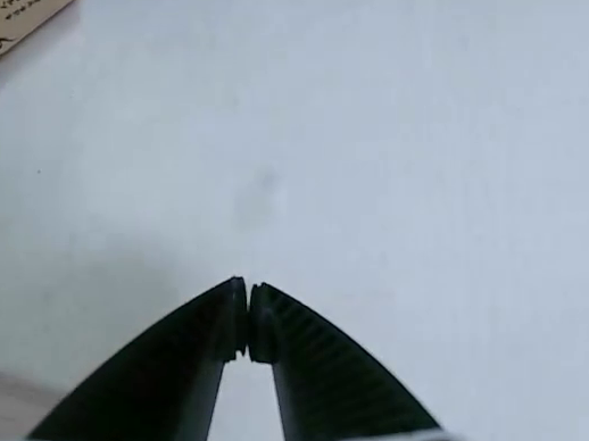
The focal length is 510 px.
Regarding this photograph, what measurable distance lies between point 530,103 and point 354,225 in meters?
0.089

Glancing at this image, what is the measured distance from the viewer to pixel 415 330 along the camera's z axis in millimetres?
186

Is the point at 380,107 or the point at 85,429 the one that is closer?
the point at 85,429

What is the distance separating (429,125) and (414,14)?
2.12 inches

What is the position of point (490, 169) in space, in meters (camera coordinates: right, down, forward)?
(0.076, -0.020, 0.206)

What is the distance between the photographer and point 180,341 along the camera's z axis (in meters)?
0.109

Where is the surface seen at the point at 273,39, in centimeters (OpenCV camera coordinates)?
(-0.9, -7.8, 22.4)

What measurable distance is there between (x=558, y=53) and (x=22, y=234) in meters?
0.229

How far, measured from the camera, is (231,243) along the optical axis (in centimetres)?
19.4

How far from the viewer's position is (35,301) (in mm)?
186

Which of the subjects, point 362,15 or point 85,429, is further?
point 362,15

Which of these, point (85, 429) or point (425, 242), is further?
point (425, 242)

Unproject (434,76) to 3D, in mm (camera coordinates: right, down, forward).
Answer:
(58, -59, 219)

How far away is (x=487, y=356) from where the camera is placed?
184mm

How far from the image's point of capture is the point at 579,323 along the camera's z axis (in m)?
0.189

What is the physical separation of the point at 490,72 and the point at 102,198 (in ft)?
0.544

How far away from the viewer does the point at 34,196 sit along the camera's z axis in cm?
19.9

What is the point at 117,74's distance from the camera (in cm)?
21.7

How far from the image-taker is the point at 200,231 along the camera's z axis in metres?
0.195

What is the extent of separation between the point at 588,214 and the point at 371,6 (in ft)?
0.402
